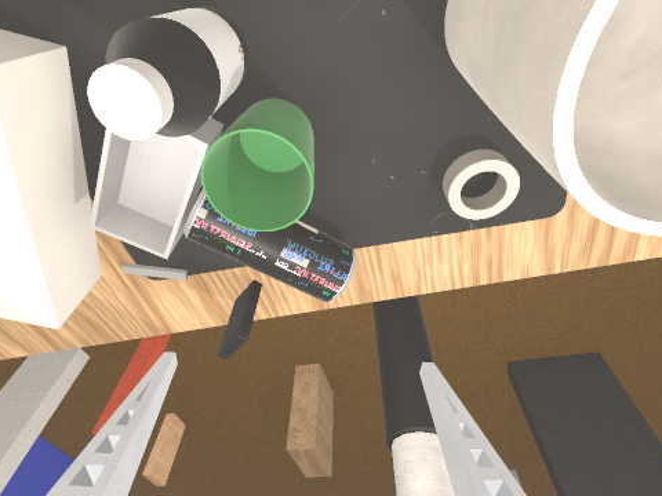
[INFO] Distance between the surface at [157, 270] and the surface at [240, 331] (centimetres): 11.4
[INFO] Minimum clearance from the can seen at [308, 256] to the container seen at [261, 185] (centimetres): 1.3
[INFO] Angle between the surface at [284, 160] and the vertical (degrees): 90
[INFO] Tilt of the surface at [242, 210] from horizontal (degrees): 87
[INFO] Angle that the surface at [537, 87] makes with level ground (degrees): 89
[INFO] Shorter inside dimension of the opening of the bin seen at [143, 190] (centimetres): 5.6
